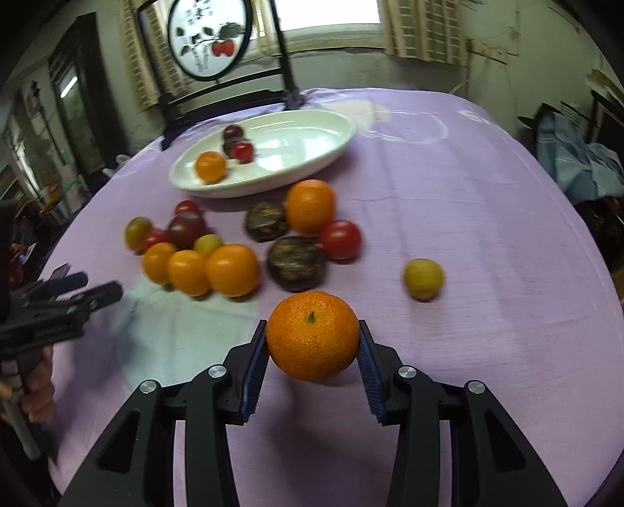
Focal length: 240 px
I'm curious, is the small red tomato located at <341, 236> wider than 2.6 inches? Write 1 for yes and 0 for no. 0
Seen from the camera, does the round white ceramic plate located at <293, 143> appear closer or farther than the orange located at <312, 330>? farther
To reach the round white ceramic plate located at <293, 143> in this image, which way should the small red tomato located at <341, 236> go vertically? up
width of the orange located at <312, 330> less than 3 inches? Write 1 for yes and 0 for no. 1
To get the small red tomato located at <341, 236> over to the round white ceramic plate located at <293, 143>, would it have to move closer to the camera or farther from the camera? farther
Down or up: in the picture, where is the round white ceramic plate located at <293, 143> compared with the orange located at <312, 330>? up
